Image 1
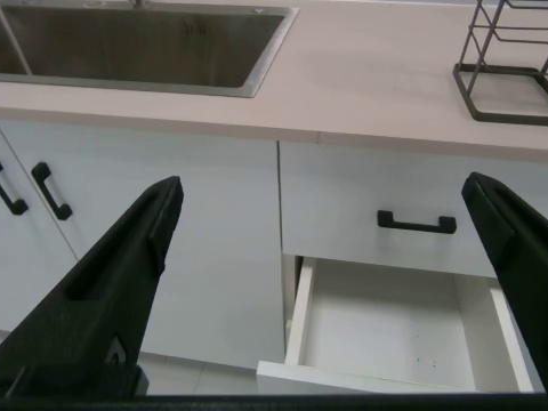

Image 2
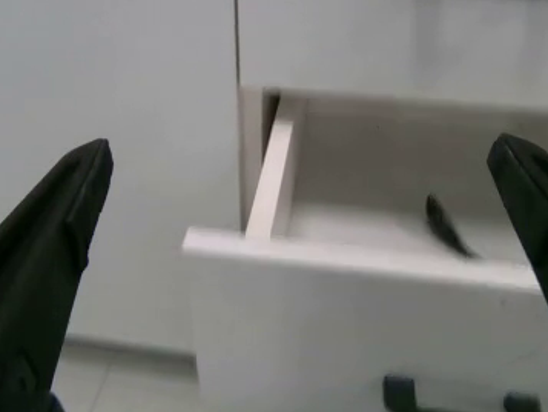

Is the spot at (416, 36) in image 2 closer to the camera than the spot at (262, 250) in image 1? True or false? True.
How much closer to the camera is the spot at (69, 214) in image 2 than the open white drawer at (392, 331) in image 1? 0.564m.
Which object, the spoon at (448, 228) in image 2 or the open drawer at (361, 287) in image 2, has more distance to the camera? The spoon.
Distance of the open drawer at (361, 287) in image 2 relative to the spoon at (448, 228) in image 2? 0.274m.
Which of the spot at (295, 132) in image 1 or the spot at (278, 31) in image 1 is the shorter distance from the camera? The spot at (295, 132) in image 1.
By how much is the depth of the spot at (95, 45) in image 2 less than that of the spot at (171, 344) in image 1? 0.429m.
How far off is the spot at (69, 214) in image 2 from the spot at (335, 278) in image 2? 0.214m.
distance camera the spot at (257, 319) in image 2 0.333m.
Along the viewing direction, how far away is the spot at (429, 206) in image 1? 0.474m.
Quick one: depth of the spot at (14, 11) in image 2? 0.412m.
